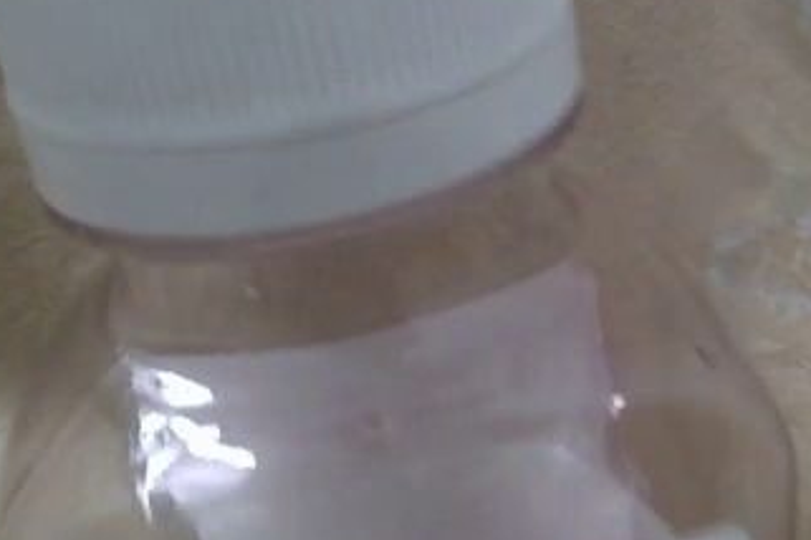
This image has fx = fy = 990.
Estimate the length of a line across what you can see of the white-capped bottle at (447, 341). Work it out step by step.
Physical size ≈ 7.9 cm
Edges: (48, 348), (725, 337)
Apparent size = √((725 - 48)² + (348 - 337)²) = 677 px
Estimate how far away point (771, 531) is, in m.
0.138
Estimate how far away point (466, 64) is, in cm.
7.2
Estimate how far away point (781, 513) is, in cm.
13.7
